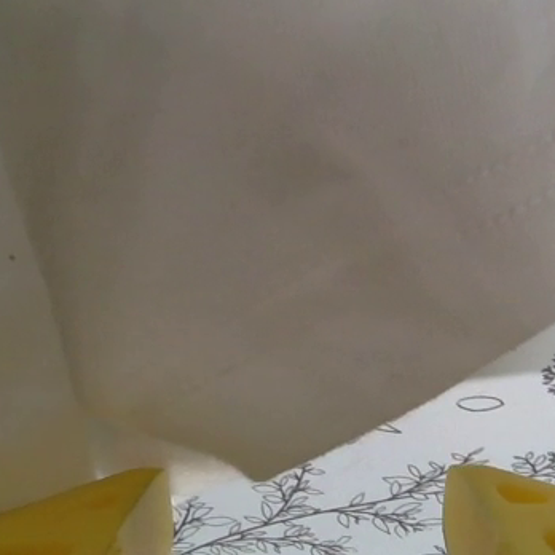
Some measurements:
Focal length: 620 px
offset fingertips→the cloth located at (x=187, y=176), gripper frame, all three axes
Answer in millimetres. left by 18 mm, up by 45 mm, forward by 16 mm
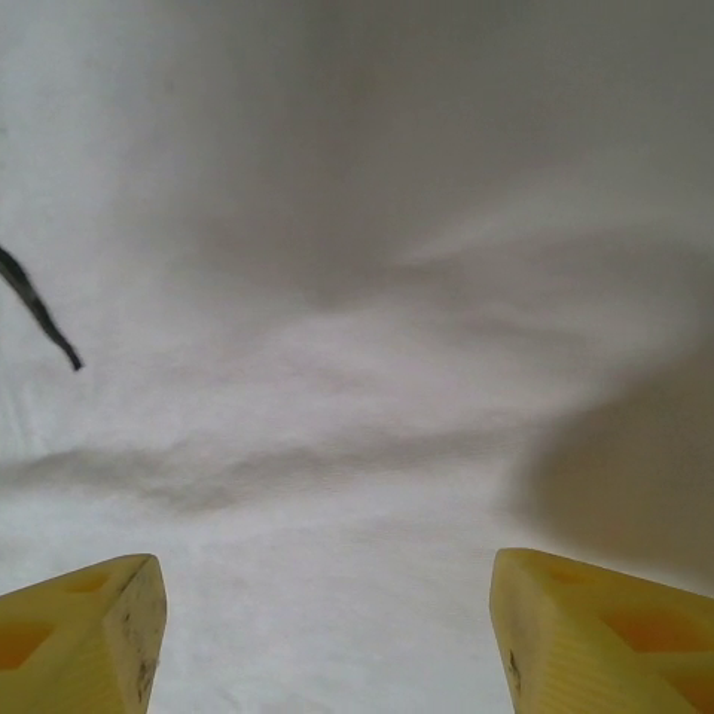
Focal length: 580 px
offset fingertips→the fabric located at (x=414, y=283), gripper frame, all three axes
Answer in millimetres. right by 13 mm, up by 44 mm, forward by 17 mm
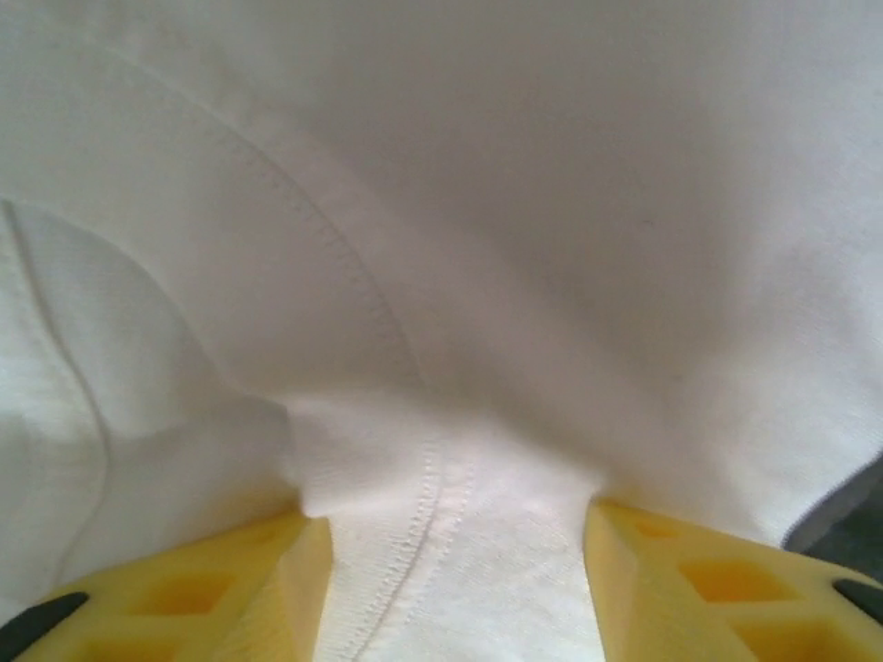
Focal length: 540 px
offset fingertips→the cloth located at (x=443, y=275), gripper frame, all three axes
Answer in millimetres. left by 2 mm, up by 45 mm, forward by 6 mm
